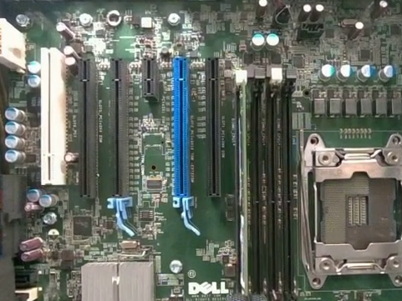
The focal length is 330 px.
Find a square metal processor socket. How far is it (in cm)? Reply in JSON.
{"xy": [357, 203], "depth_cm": 22.0}
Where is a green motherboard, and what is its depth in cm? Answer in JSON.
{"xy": [175, 228], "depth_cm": 21.9}
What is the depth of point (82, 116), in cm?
20.9
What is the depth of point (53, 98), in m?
0.21
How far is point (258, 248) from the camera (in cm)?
21.8
